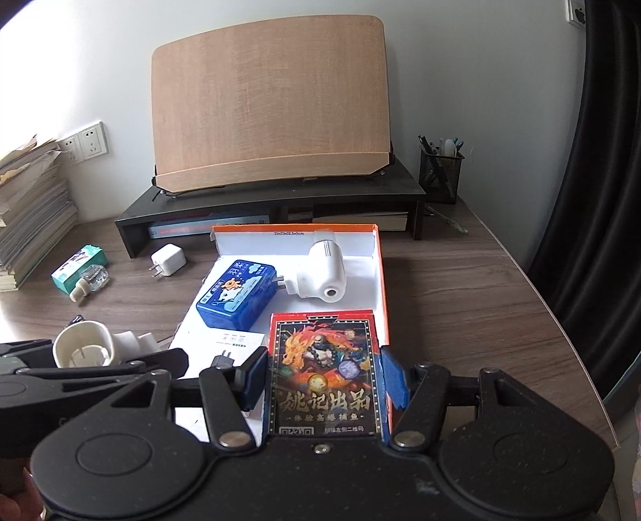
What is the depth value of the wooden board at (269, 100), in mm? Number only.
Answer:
393
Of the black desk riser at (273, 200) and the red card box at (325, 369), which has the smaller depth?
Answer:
red card box
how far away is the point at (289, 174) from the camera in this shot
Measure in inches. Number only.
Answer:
17
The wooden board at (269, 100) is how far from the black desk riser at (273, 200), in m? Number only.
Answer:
0.17
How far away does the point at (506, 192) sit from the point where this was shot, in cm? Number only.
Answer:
61
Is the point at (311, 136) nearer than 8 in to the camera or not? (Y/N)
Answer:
N
